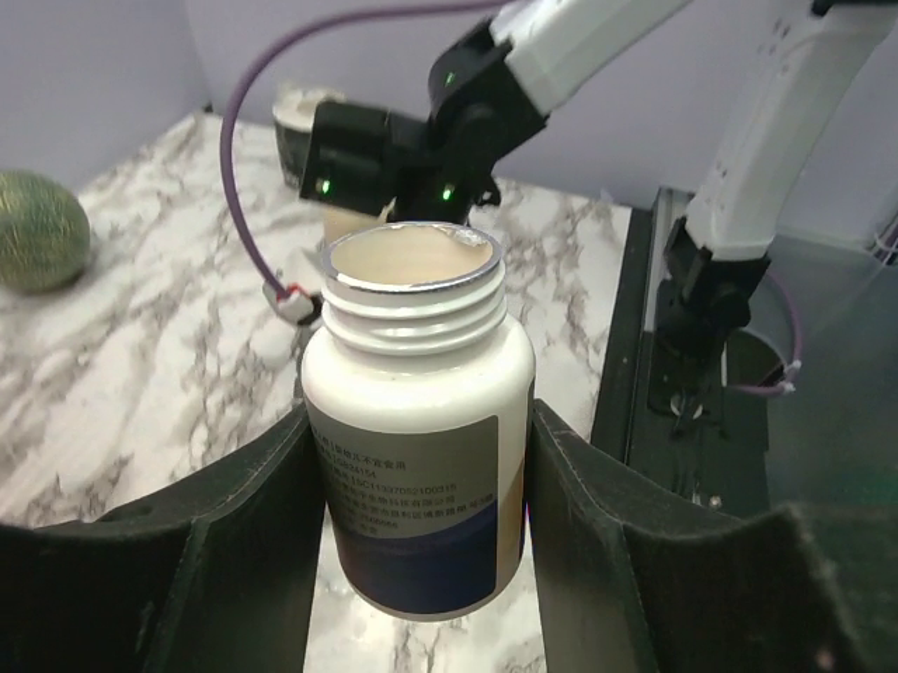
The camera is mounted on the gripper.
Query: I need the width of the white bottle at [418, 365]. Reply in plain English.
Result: A grasp on the white bottle at [418, 365] requires a jaw opening of about 4.4 cm.
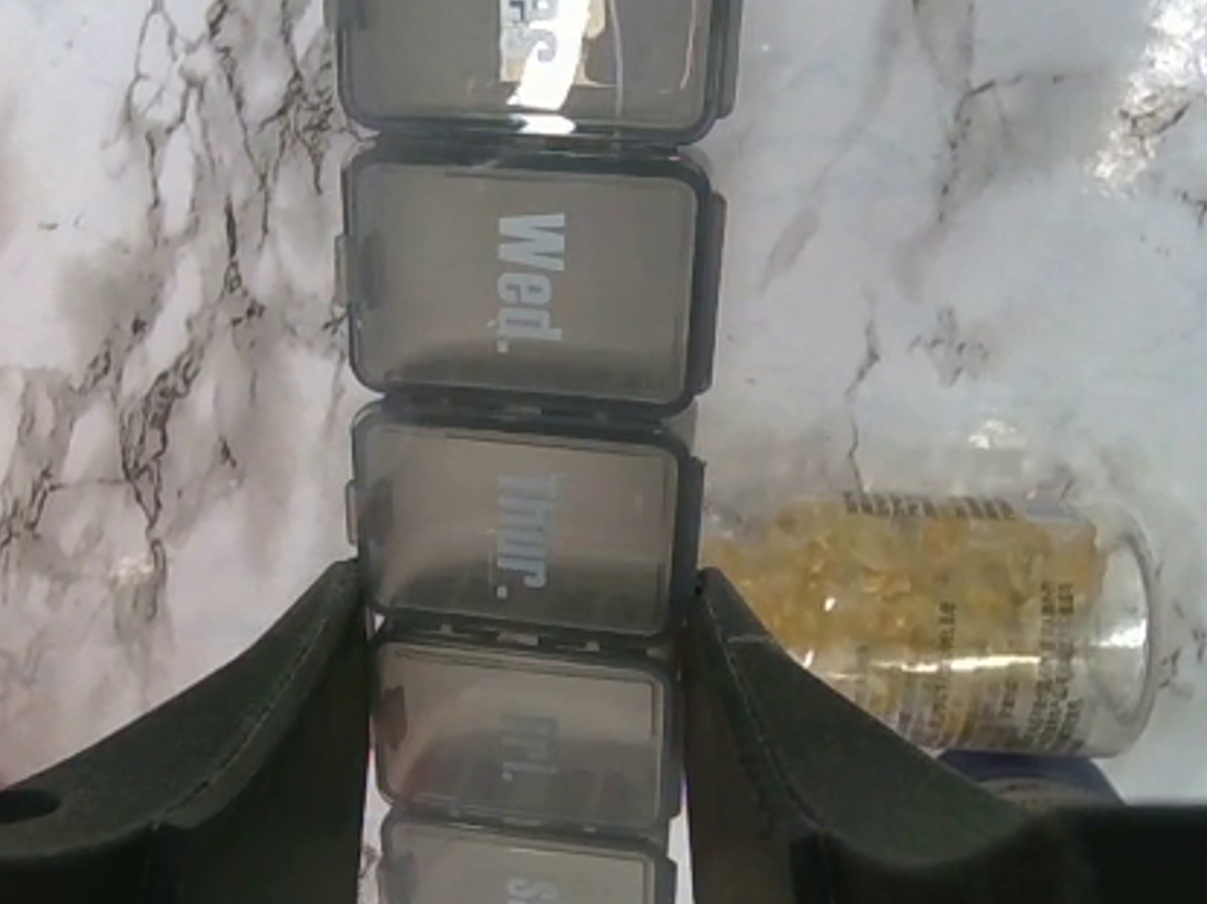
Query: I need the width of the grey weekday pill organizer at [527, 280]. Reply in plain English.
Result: A grasp on the grey weekday pill organizer at [527, 280] requires a jaw opening of about 2.7 cm.
